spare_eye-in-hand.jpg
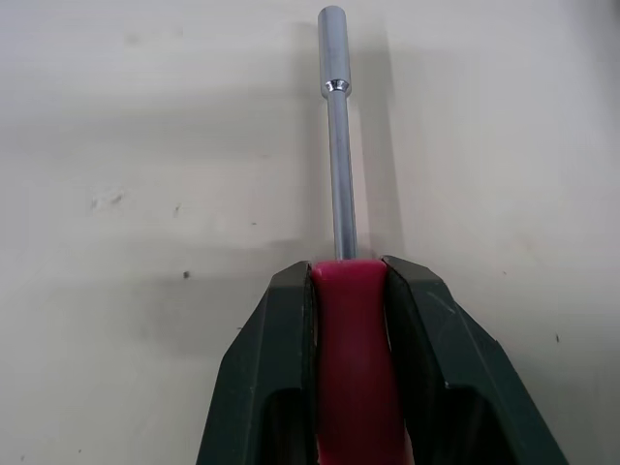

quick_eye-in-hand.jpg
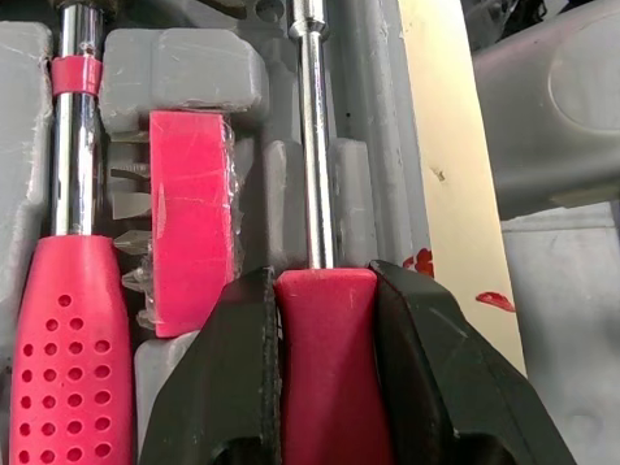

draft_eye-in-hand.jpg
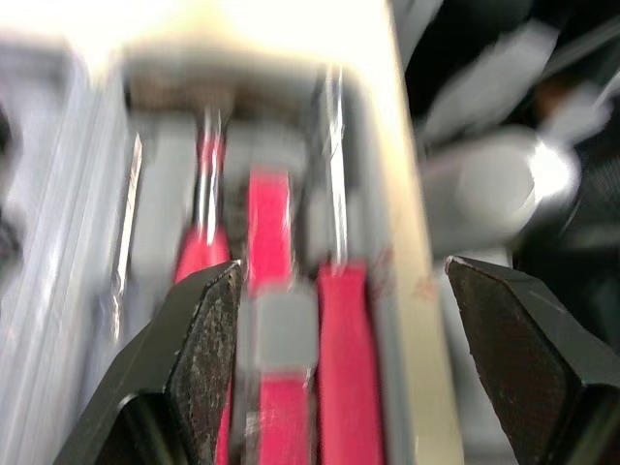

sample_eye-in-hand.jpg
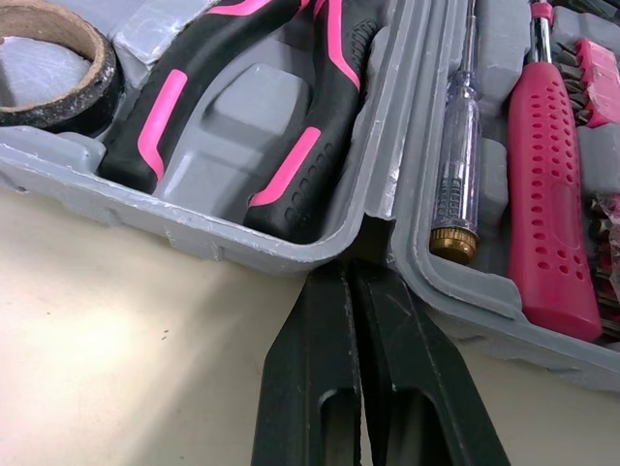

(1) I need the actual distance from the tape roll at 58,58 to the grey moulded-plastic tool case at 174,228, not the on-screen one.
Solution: 5.8 centimeters
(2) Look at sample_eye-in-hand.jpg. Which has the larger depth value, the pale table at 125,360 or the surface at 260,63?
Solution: The surface at 260,63
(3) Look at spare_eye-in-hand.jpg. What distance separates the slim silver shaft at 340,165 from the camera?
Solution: 10.5 centimeters
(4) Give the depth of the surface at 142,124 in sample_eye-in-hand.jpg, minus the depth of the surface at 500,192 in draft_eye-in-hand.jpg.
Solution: -20.3 centimeters
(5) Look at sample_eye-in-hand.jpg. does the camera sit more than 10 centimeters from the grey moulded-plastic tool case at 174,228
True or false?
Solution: False
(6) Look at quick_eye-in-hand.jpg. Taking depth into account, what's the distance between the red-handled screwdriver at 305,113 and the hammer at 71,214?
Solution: 5.1 centimeters
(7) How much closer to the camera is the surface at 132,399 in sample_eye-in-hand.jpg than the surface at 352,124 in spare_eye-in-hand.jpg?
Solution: 3.5 centimeters
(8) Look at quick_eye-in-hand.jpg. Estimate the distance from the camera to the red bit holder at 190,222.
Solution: 9.7 centimeters
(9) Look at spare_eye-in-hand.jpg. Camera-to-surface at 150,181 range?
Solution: 11.5 centimeters
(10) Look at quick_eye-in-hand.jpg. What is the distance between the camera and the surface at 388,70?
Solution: 11.1 centimeters
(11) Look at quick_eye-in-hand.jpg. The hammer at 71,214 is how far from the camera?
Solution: 9.6 centimeters
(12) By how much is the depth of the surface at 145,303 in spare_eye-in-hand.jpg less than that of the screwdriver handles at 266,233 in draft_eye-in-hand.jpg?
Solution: 3.9 centimeters
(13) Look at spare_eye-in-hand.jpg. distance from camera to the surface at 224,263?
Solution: 10.5 centimeters
